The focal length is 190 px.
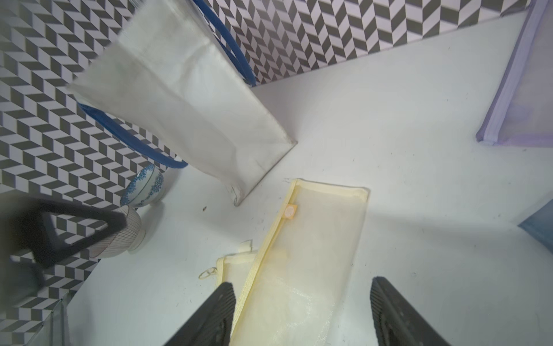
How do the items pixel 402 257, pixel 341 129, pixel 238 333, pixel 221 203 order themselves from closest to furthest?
pixel 402 257 < pixel 238 333 < pixel 341 129 < pixel 221 203

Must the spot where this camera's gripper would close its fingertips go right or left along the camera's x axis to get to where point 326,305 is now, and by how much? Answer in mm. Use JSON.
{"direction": "right", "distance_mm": 34}

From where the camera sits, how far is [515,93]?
206 millimetres

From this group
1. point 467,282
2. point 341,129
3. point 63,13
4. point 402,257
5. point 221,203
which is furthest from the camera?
point 63,13

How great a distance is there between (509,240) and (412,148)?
0.120 m

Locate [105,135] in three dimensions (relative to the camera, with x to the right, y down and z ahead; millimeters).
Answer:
(-509, -115, 528)

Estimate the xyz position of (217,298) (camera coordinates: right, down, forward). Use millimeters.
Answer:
(-29, 43, 75)

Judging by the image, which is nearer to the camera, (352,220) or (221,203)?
(352,220)

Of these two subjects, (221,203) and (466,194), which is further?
(221,203)

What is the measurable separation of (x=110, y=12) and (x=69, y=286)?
26.61 inches

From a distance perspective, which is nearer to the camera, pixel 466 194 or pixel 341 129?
pixel 466 194

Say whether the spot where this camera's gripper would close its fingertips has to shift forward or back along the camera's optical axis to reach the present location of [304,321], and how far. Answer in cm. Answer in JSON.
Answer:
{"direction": "forward", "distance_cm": 9.8}

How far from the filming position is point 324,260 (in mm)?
215

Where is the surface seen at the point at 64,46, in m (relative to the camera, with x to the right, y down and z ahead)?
(-0.529, -0.293, 0.453)

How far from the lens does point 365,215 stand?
220 millimetres

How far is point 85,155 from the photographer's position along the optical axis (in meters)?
0.505

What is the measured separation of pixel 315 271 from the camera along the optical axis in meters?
0.213

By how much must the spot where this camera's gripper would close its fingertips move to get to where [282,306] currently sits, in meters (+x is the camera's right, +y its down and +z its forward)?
(-0.010, 0.077, 0.115)

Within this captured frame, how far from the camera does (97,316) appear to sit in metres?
0.377

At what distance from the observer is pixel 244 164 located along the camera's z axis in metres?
0.318

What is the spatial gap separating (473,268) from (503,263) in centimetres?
1.9

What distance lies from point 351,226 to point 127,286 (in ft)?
1.468

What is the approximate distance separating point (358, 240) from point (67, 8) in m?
0.767

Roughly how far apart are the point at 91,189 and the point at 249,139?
53.0cm

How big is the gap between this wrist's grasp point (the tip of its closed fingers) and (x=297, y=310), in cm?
13.0

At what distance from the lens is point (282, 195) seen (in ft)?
0.986

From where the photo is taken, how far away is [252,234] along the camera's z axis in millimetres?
290
